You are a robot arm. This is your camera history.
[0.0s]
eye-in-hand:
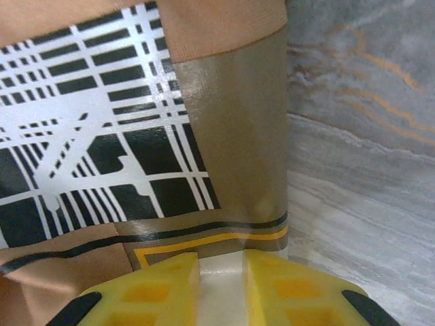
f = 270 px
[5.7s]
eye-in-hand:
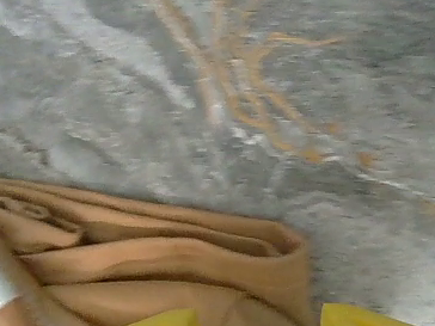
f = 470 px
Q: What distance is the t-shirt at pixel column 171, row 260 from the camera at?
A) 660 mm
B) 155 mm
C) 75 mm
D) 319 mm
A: B)
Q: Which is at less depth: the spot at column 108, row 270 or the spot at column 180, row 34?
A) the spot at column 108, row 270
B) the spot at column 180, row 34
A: B)
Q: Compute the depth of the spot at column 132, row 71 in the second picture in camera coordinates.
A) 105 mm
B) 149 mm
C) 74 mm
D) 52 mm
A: B)
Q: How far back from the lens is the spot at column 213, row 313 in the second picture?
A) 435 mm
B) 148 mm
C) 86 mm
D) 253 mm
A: B)
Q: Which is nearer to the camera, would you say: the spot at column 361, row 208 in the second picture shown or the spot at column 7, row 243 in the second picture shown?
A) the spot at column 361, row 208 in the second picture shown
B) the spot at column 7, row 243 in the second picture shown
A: A)
